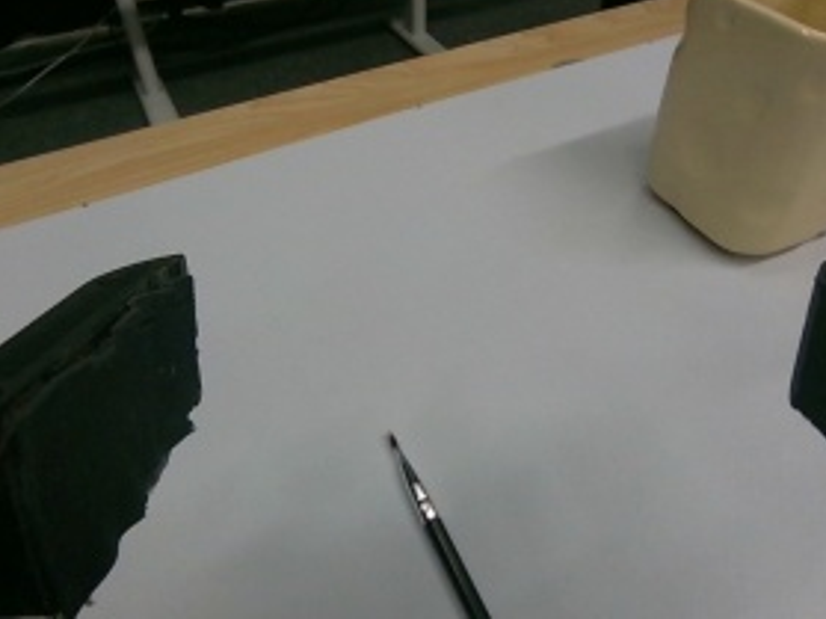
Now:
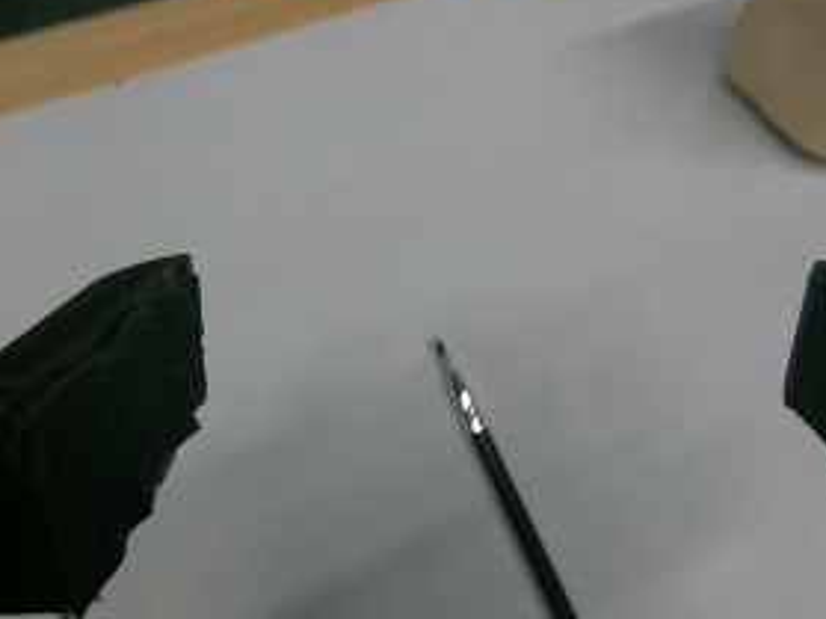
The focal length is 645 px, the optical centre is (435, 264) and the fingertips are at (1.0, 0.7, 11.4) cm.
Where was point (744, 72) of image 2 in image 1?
[662, 183]
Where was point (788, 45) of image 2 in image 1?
[696, 158]
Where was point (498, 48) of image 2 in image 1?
[442, 168]
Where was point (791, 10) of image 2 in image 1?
[694, 129]
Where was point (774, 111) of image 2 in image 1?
[691, 215]
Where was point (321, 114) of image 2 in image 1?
[278, 228]
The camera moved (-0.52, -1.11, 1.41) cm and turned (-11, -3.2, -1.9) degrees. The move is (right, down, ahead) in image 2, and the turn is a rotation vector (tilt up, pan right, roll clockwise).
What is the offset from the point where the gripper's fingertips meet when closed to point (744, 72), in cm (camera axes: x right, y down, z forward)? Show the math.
Same point in image 1: (662, 183)
Lens distortion: small, but the shift is too small to rely on once the turn is undone
Depth ≈ 28.7 cm
Right of the camera ≈ 13.9 cm
Down from the camera ≈ -8.6 cm
From the fingertips = (right, down, depth) - fingertips = (13.9, -8.6, 28.7) - (1.0, 0.7, 11.4) = (12.9, -9.3, 17.3) cm
Between the fingers? no
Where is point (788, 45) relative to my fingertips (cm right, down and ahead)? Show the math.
Same point in image 1: (696, 158)
Lens distortion: small, but the shift is too small to rely on once the turn is undone
Depth ≈ 25.9 cm
Right of the camera ≈ 14.3 cm
Down from the camera ≈ -8.9 cm
From the fingertips = (right, down, depth) - fingertips = (14.3, -8.9, 25.9) - (1.0, 0.7, 11.4) = (13.3, -9.6, 14.5) cm
Between the fingers? no
